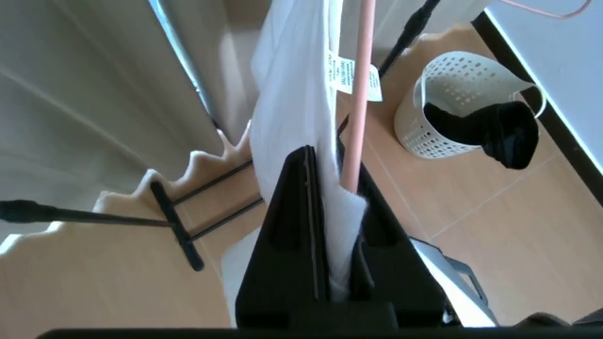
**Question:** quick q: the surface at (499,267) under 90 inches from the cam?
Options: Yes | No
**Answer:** Yes

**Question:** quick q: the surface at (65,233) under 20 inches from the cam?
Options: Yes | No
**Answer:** No

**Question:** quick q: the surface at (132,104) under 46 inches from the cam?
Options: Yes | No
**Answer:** Yes

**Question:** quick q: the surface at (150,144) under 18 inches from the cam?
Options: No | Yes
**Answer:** No

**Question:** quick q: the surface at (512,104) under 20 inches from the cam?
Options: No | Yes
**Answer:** No

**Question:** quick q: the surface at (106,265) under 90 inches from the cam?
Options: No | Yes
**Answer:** Yes

